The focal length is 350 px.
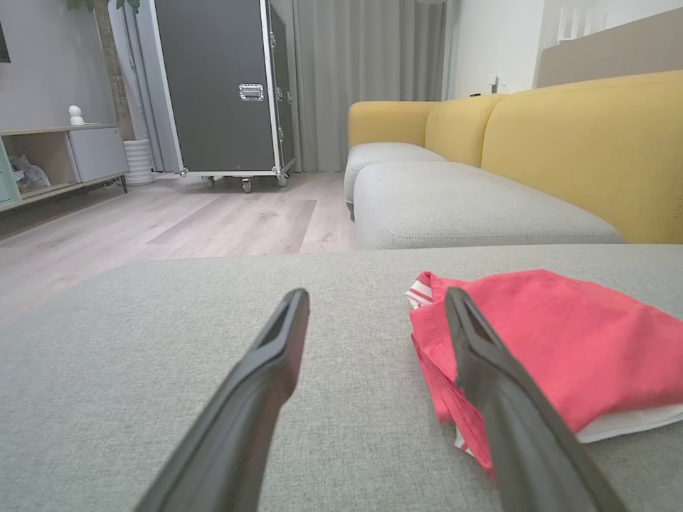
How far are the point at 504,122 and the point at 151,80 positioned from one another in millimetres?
3361

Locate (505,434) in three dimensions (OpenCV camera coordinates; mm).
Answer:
(32, 35, 63)

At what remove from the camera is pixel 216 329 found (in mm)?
311

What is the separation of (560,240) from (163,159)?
387.0 centimetres

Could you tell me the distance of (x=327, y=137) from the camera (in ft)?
11.818

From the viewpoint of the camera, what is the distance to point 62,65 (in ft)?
8.427

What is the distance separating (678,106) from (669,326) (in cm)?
68.7

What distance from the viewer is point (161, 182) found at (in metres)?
3.155

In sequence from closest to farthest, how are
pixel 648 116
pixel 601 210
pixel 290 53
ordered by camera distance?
pixel 648 116, pixel 601 210, pixel 290 53

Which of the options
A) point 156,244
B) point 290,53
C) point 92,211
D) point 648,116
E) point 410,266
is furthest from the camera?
point 290,53

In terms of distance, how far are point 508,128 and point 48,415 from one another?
155.3 cm

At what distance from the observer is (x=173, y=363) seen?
0.272m

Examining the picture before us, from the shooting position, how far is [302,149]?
11.976 ft

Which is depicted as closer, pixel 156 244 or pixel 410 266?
pixel 410 266

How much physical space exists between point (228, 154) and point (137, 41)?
1803mm

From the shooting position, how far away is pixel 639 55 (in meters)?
1.029

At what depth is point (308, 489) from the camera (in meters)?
0.177

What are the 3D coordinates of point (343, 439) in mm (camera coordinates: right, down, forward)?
(1, 109, 201)

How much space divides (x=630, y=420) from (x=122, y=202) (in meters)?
2.883

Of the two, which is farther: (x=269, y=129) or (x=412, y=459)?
(x=269, y=129)

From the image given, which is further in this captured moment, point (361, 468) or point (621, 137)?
point (621, 137)

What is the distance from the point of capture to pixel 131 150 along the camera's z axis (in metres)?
2.901

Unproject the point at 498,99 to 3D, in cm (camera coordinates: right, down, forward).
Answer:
(73.1, -73.4, 157.5)
